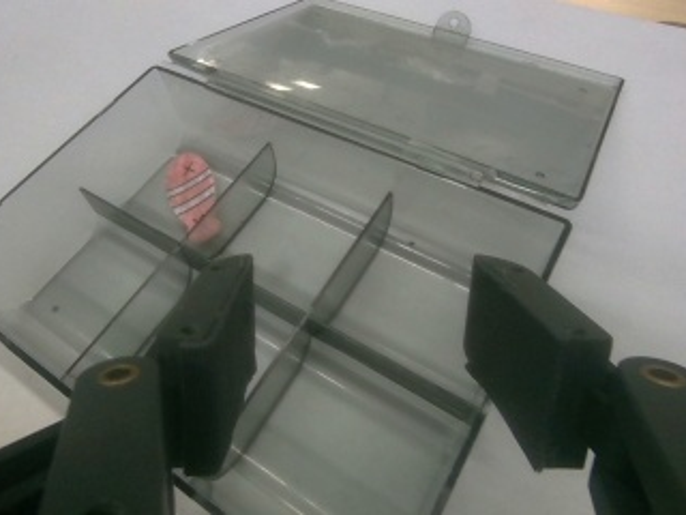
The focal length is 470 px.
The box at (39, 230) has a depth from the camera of one hundred eighty-four millimetres.
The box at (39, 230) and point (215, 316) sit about one hundred fifty-one millimetres from each other.
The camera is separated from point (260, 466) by one hundred fifty-six millimetres.
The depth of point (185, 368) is seventy millimetres.
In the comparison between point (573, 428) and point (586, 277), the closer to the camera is point (573, 428).
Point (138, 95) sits one hundred ninety-nine millimetres from the camera.
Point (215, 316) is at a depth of seventy-seven millimetres.
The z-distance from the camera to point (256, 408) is one hundred fifty-four millimetres.
